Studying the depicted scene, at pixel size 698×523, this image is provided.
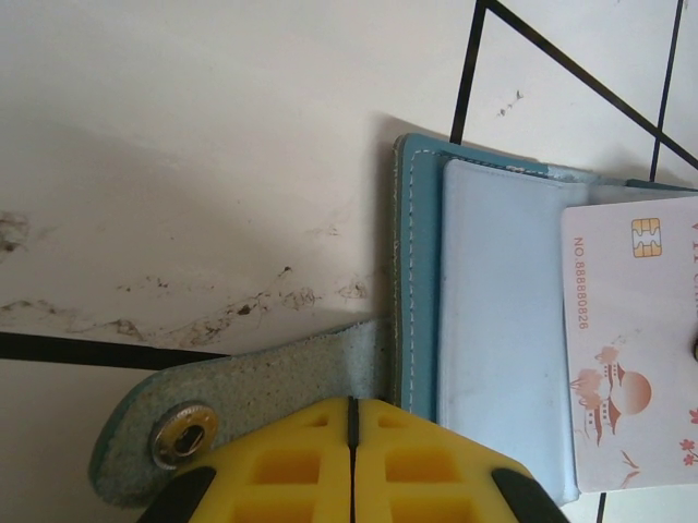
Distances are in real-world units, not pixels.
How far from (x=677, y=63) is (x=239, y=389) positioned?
0.200m

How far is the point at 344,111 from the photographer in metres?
0.091

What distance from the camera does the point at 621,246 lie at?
12.5 cm

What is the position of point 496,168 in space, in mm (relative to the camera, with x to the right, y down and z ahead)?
(37, -24, 107)

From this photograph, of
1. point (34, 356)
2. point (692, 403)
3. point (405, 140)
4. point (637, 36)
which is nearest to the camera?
point (34, 356)

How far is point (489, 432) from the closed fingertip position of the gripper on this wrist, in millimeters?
37

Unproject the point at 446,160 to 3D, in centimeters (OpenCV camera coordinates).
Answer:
(2.3, -2.4, 9.9)

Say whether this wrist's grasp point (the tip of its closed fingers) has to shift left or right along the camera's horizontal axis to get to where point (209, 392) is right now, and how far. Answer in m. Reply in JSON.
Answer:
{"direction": "left", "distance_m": 0.025}

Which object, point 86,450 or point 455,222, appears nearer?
point 86,450

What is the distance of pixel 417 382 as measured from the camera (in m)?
0.095

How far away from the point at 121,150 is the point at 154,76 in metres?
0.014

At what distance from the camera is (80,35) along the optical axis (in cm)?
6.6

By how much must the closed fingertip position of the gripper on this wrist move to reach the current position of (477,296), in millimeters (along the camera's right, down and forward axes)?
(30, -26, 9)

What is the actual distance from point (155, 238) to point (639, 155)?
165 mm

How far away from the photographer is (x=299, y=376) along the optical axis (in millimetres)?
85

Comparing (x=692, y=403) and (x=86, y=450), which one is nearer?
(x=86, y=450)

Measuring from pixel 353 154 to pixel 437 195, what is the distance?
2.1 cm

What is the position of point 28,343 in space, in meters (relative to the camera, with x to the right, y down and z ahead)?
(-0.049, 0.012, 0.065)

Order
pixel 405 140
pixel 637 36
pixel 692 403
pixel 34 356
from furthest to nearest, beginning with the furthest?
pixel 637 36, pixel 692 403, pixel 405 140, pixel 34 356

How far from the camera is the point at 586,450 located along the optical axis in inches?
4.87

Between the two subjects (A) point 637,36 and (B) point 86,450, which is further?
(A) point 637,36

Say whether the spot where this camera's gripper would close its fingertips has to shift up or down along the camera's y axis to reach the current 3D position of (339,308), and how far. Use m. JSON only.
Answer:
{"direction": "up", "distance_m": 0.025}

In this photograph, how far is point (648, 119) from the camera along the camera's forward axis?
157 mm

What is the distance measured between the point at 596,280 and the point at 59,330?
0.130 meters

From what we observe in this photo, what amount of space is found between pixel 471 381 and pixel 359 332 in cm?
3.1

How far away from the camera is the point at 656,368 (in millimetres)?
124

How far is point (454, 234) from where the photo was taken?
9.8cm
